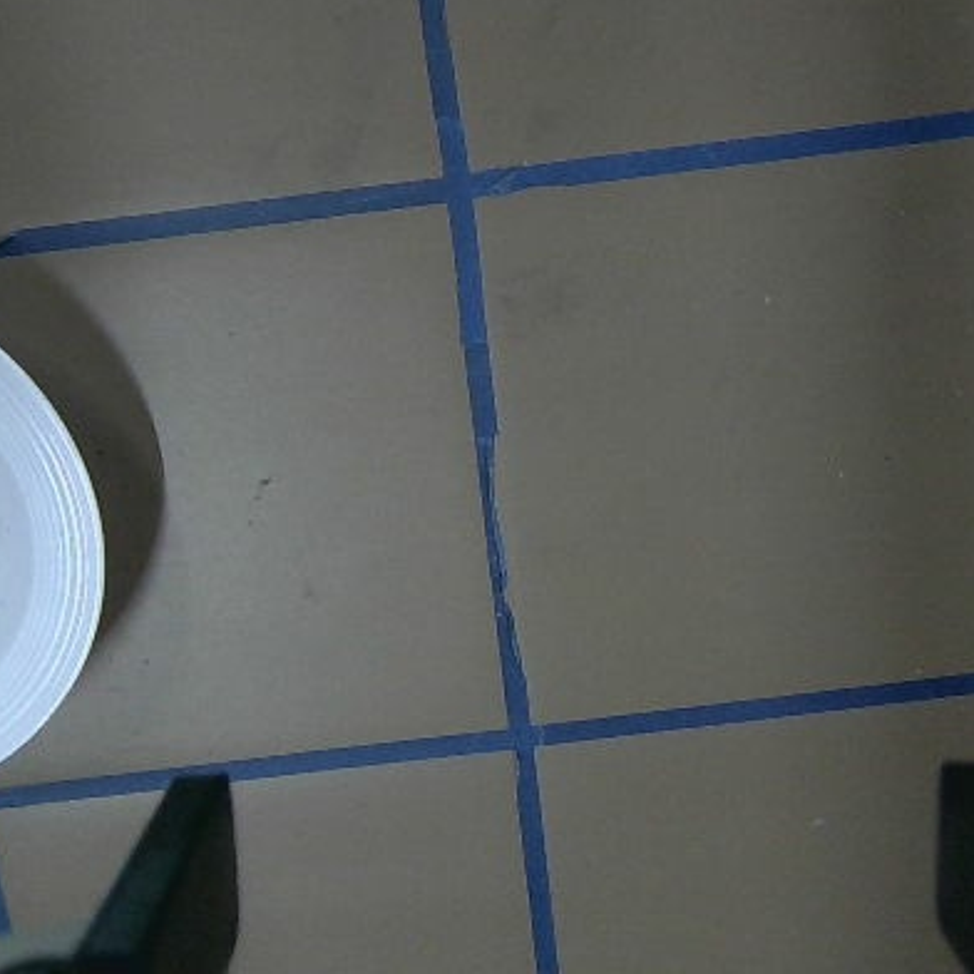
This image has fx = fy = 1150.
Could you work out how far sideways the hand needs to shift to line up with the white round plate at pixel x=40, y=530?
left by 0.191 m
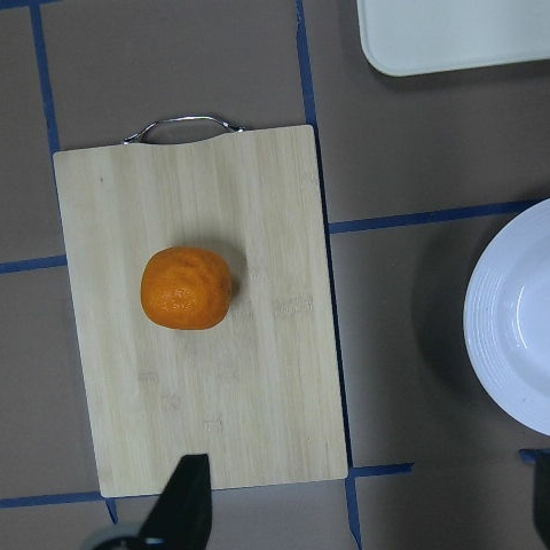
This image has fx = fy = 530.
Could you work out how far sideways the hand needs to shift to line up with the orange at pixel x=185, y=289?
left by 0.127 m
